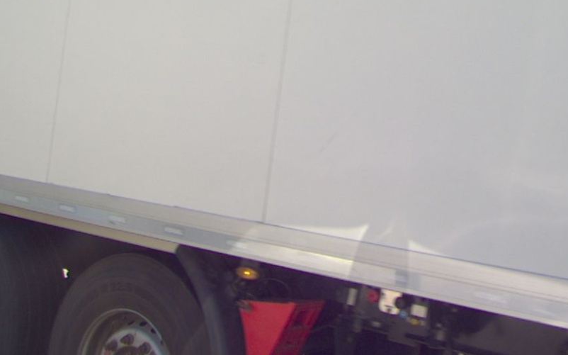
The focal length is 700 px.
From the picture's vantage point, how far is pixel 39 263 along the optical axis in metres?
3.54

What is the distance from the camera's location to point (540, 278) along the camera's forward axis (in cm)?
191

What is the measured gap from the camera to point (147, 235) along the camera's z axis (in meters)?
2.80

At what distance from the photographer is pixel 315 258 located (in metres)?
2.38

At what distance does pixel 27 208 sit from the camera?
3.26 metres

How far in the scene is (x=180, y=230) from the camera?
2.73 metres

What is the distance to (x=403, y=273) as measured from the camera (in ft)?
6.80
